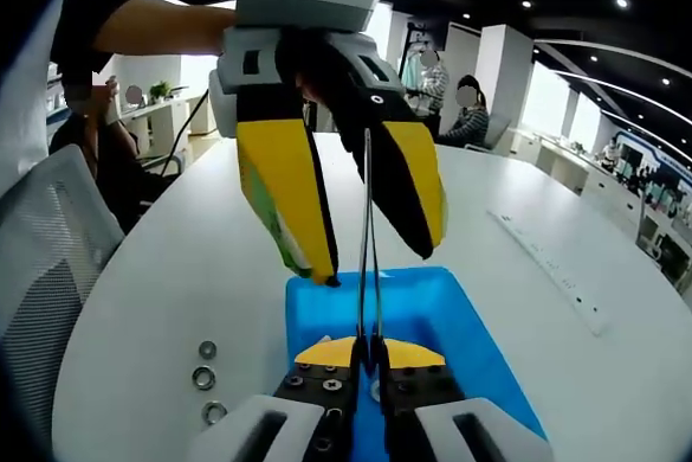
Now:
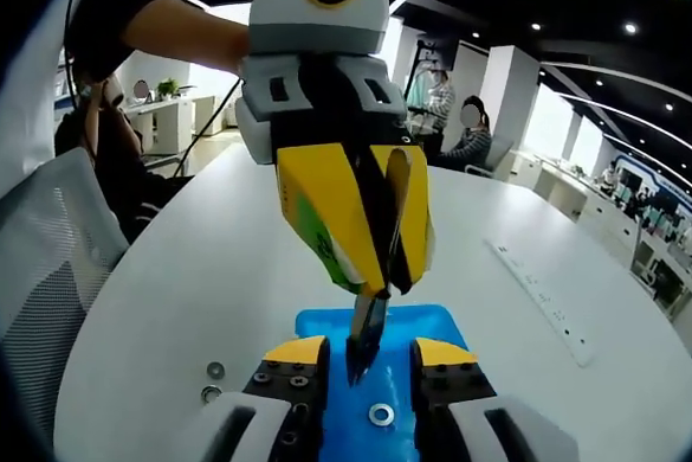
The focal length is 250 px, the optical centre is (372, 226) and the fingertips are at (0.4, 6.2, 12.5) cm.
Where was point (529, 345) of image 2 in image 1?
[541, 312]
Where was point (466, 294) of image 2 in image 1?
[472, 262]
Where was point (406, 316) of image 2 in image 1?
[409, 280]
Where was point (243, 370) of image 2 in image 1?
[237, 351]
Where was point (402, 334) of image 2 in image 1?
[404, 301]
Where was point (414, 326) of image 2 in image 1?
[416, 291]
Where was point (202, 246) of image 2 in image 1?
[196, 235]
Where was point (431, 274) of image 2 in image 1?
[446, 240]
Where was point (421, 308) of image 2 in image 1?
[426, 270]
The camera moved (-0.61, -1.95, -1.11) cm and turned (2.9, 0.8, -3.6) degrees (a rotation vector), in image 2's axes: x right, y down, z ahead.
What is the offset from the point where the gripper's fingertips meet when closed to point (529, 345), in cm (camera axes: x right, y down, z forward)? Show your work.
Same point in image 1: (541, 312)
Lens distortion: too large to triangulate
Depth by eye ≈ 22.9 cm
Right of the camera ≈ 18.6 cm
Down from the camera ≈ 14.0 cm
From the fingertips = (right, down, depth) - fingertips = (18.6, 14.0, 22.9) - (0.4, 6.2, 12.5) = (18.2, 7.8, 10.4) cm
Would closing now pinch that exact spot? no
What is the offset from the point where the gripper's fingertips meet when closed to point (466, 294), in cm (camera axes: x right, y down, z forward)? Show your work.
Same point in image 1: (472, 262)
Lens distortion: too large to triangulate
Depth by eye ≈ 29.5 cm
Right of the camera ≈ 12.1 cm
Down from the camera ≈ 8.6 cm
From the fingertips = (right, down, depth) - fingertips = (12.1, 8.6, 29.5) - (0.4, 6.2, 12.5) = (11.7, 2.4, 17.0) cm
Would closing now pinch that exact spot? no
